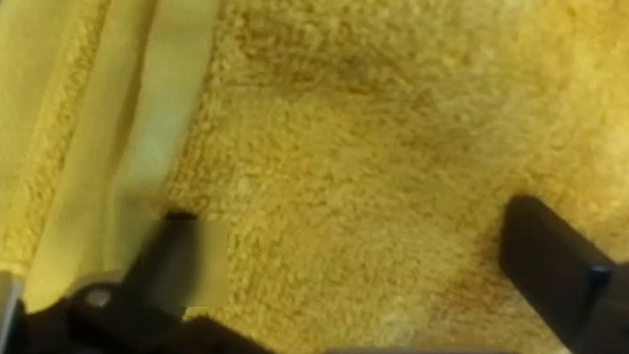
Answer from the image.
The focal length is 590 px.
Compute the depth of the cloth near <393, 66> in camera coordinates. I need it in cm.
Maybe 13.8 cm.
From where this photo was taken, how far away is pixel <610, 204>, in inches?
6.4 in or so.
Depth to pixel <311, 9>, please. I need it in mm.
130 mm, roughly.
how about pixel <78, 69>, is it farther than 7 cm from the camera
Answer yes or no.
Yes
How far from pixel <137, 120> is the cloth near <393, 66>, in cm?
approx 6.0 cm
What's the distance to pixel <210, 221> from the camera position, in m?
Maybe 0.143 m.
